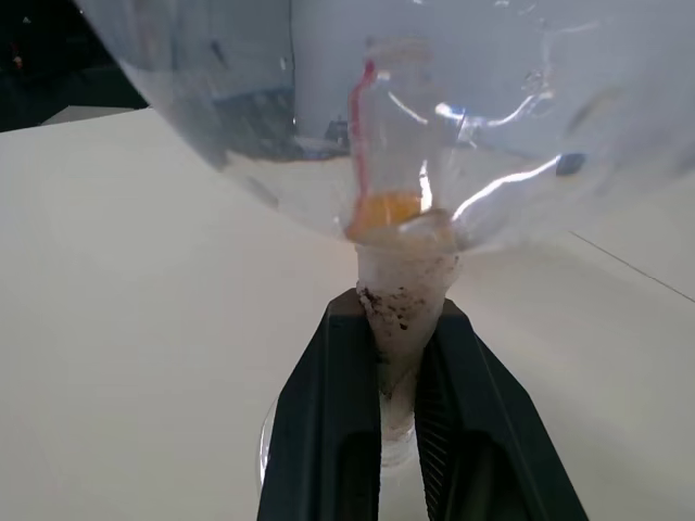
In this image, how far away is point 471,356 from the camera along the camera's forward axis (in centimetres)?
7.0

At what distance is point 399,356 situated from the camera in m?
0.075

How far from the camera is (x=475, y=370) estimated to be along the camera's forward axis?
67mm

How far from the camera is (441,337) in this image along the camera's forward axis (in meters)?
0.073

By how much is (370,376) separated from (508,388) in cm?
2.2

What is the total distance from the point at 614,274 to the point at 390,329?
223mm

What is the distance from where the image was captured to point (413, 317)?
0.071 m

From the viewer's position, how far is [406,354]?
7.5 cm

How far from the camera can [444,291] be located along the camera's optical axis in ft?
0.240

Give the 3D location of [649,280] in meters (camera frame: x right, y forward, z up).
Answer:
(0.173, 0.236, -0.012)

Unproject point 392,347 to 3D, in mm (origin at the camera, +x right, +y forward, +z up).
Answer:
(9, 74, -15)

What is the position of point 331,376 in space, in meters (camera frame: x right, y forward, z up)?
(-0.001, 0.064, -0.018)

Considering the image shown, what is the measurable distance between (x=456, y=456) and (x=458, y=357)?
0.049 ft

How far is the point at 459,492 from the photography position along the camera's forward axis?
0.065m

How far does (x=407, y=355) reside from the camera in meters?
0.075
